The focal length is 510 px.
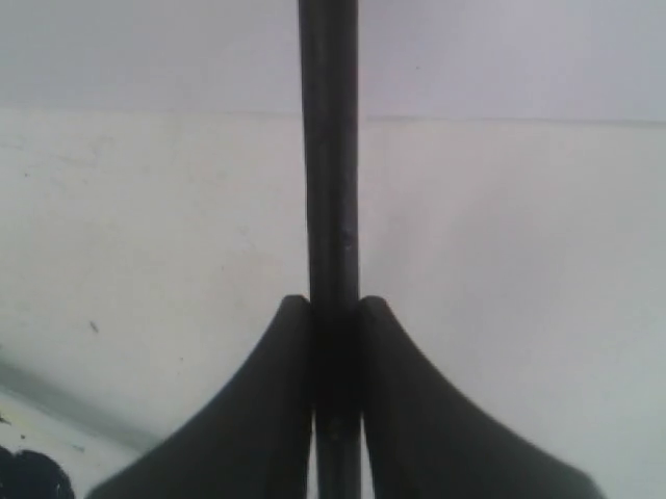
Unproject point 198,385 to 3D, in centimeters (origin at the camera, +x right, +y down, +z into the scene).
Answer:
(-3.9, 4.6, 15.1)

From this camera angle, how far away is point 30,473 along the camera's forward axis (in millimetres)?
156

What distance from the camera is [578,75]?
0.137 meters

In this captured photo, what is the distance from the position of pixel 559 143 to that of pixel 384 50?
0.054 meters

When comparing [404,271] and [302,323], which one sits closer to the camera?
[302,323]

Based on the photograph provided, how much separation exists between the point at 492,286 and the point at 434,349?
0.083 ft

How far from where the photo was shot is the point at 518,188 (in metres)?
0.142

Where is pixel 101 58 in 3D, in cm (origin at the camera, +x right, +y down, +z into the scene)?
(-5.8, -4.2, 13.0)

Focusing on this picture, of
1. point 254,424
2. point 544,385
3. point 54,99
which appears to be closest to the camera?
point 254,424

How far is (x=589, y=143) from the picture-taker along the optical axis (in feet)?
0.462

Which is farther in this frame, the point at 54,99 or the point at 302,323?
the point at 54,99

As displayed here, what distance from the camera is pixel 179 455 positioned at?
0.208ft

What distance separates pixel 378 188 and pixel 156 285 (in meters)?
0.067

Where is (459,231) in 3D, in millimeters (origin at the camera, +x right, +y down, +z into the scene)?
(36, 1, 144)

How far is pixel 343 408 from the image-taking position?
0.111 m

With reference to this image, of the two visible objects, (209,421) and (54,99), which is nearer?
(209,421)

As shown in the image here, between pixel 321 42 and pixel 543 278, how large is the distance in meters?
0.099

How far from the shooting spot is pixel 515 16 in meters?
0.133

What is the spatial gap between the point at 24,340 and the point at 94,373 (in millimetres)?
21

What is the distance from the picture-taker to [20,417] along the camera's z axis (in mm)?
150

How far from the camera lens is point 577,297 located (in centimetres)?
15.0

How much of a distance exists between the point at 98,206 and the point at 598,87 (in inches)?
5.40

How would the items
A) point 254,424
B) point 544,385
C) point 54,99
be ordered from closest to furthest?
point 254,424
point 54,99
point 544,385
